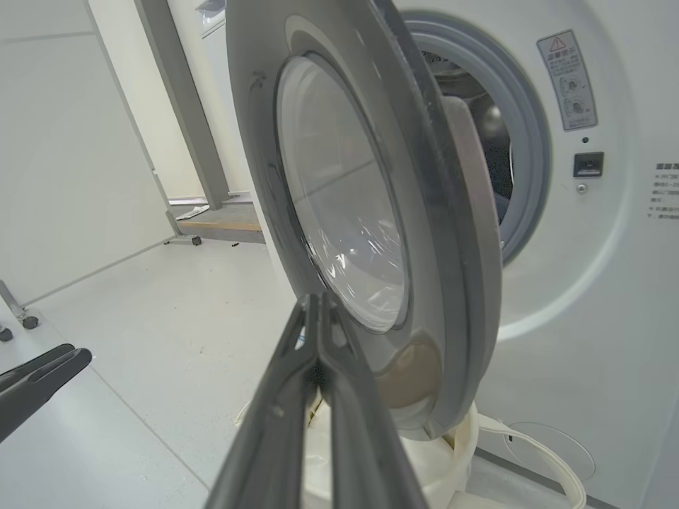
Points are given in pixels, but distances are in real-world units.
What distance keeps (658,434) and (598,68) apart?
0.37m

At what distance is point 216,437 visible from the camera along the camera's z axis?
72.4cm

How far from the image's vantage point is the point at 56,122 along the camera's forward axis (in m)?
1.56

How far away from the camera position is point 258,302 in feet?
4.05

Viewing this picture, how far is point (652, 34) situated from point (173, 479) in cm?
89.6

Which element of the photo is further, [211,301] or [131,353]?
[211,301]

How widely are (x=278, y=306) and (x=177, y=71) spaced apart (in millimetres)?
1422

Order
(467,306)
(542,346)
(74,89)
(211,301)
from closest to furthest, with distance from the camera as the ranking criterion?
(467,306) < (542,346) < (211,301) < (74,89)

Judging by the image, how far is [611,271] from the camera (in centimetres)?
32.7

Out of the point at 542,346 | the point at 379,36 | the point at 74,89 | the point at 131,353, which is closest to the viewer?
the point at 379,36

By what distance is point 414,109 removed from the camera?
0.14 meters

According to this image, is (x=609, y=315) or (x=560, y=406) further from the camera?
(x=560, y=406)

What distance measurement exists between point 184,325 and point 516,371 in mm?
1084

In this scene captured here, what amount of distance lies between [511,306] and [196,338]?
38.43 inches

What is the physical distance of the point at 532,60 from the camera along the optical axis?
30.4cm

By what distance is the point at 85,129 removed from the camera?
65.21 inches

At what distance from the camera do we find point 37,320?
4.948 ft

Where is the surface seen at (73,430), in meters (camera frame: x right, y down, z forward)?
(-0.670, 0.447, 0.821)

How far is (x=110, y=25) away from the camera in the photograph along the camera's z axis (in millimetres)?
1770

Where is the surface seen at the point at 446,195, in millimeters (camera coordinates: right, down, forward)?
(43, -24, 144)

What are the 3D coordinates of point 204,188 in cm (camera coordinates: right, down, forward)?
(-83.7, -40.7, 209.8)

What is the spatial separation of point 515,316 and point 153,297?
1490 millimetres

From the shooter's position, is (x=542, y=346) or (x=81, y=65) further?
(x=81, y=65)
